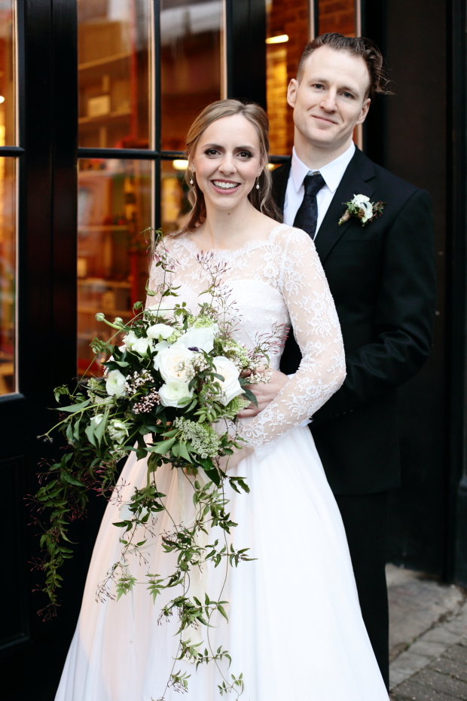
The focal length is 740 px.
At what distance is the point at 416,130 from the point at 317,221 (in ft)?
5.05

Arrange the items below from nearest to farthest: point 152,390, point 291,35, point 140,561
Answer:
1. point 152,390
2. point 140,561
3. point 291,35

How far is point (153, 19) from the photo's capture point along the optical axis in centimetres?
291

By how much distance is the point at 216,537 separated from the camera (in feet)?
7.00

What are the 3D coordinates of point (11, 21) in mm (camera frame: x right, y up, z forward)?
(-760, 1127, 2521)

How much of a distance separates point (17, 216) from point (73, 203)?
0.69 feet

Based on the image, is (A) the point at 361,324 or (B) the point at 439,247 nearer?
(A) the point at 361,324

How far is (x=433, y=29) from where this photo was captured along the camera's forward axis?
3.65 metres

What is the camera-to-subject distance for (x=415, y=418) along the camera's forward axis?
3926mm

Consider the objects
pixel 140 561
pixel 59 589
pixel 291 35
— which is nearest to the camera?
pixel 140 561

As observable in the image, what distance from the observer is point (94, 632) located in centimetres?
230

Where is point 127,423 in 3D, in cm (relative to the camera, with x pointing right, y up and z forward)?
(-27, -19, 187)

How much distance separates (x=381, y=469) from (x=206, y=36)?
192 centimetres

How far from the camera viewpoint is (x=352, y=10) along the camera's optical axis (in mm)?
3646

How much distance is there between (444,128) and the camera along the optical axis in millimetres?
3693

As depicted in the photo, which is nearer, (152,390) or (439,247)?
(152,390)

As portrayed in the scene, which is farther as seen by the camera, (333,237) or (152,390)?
(333,237)

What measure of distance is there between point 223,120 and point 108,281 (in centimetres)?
94

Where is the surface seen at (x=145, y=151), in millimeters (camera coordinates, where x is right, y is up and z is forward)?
(-351, 796, 2939)

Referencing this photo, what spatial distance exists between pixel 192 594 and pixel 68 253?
51.3 inches

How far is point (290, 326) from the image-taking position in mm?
2428

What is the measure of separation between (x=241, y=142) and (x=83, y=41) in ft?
2.86

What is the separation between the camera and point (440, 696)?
2.93 metres
